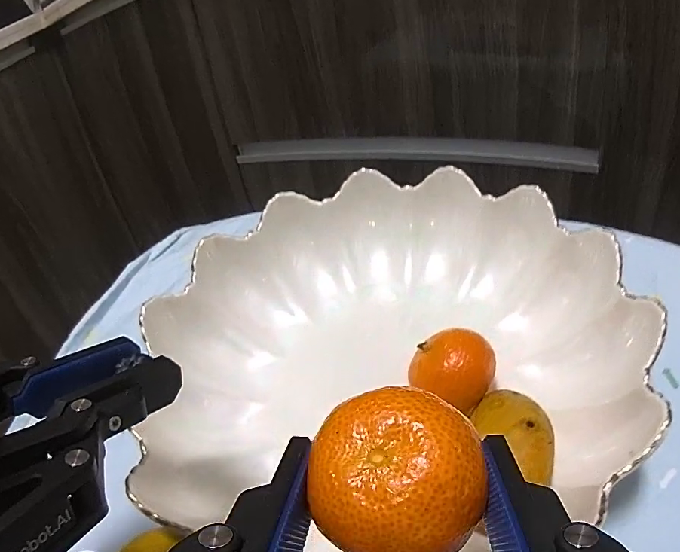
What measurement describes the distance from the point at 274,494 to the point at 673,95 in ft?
2.072

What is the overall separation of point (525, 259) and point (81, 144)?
0.932 meters

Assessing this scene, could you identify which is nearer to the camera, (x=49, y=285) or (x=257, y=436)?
(x=257, y=436)

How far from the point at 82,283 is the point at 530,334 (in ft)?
3.093

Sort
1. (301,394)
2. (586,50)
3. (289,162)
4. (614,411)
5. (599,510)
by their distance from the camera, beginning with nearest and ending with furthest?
(599,510) → (614,411) → (301,394) → (586,50) → (289,162)

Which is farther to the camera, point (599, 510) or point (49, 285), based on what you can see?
point (49, 285)

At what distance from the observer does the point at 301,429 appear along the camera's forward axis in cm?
25.3

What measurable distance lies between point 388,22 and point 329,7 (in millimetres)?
85

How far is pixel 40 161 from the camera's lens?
2.527 feet

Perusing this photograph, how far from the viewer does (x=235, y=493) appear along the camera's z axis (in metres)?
0.218

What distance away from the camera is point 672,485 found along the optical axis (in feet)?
0.573

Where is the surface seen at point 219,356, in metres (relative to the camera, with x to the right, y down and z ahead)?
(-0.077, 0.049, 0.285)

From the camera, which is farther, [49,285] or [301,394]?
[49,285]

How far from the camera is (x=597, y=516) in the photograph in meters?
0.126

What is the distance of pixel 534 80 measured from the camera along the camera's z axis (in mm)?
527

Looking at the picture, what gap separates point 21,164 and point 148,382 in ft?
2.756

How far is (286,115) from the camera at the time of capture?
69.9 cm

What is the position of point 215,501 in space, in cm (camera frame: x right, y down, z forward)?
(-6.5, 10.9, 20.6)

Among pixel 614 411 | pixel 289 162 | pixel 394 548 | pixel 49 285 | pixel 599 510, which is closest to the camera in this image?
pixel 394 548

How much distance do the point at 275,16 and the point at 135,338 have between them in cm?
49.1

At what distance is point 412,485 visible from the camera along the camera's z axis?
0.087m

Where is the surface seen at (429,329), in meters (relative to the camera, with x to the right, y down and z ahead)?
(0.057, 0.034, 0.292)

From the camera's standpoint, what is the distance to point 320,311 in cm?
32.0
